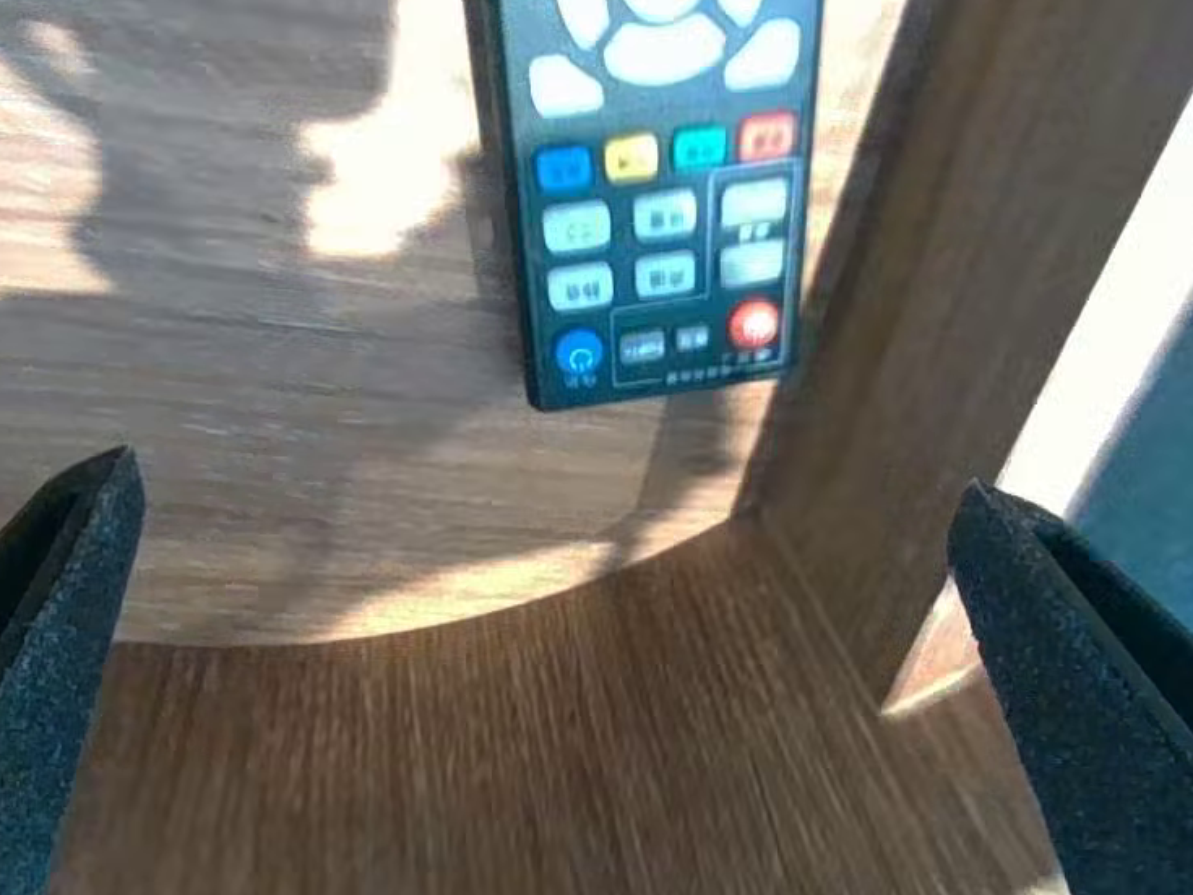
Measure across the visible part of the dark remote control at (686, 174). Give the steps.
True span ≈ 5.2 cm
Edges: (500, 174), (809, 174)
Apparent span = 809 − 500 = 309 px
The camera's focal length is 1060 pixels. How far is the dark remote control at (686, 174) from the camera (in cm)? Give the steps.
Distance = focal length × true span / apparent span = 1060 × 5.2 / 309 = 17.8 cm
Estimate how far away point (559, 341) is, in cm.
18.9
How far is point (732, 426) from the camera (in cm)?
21.3
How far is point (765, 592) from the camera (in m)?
0.208
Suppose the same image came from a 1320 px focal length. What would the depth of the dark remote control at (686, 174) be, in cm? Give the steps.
Distance = focal length × true span / apparent span = 1320 × 5.2 / 309 = 22.2 cm
